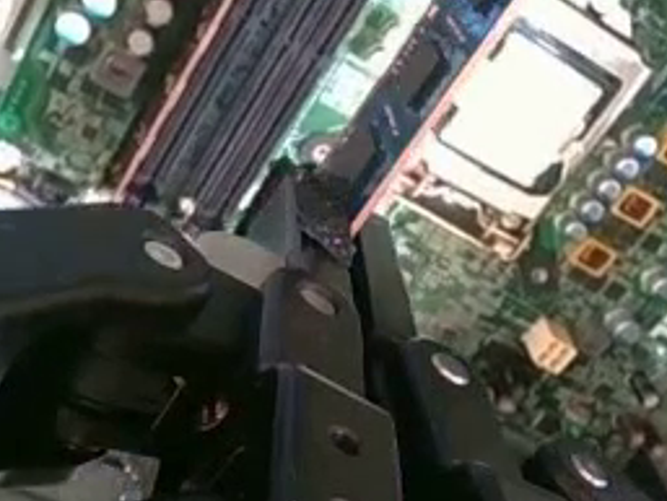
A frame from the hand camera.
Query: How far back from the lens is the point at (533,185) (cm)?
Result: 28.2 cm
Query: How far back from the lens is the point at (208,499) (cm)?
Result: 8.8 cm
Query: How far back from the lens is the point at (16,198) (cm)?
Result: 28.7 cm
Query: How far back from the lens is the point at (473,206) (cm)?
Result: 28.6 cm
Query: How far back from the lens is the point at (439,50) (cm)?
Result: 16.3 cm
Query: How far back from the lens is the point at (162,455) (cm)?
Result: 11.0 cm
